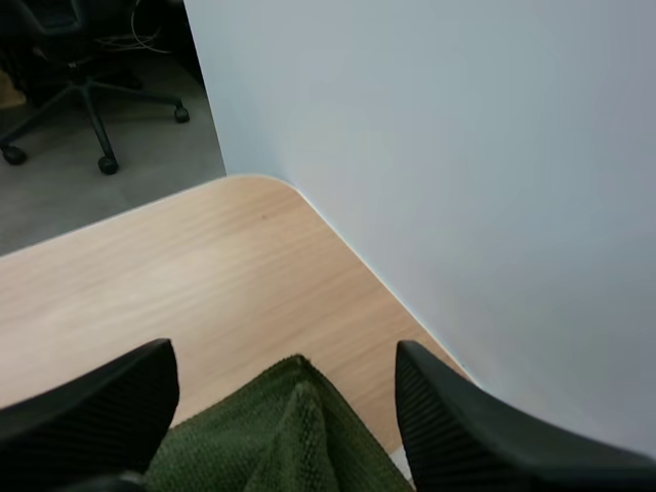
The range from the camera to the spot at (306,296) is 23.2 centimeters.
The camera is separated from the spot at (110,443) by 8.1 centimeters.
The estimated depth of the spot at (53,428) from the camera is 6.6 centimeters.
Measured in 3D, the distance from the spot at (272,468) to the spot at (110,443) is 8.7 centimeters.
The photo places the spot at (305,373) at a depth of 19.2 centimeters.
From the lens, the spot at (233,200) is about 28.7 centimeters away.
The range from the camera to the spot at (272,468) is 15.3 centimeters.
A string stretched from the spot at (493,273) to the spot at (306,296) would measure 11.4 centimeters.
